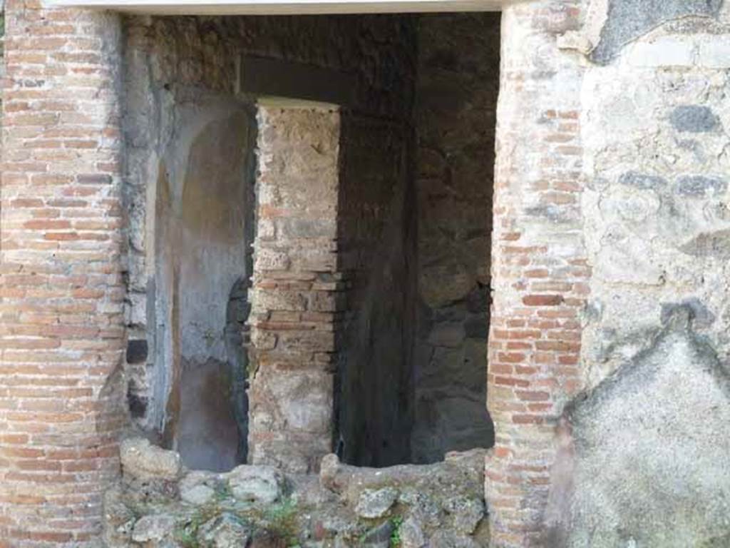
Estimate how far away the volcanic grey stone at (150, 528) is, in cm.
735.9
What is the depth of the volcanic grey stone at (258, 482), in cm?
752.3
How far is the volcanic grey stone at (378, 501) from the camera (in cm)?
723.0
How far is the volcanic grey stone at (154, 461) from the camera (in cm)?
753.1
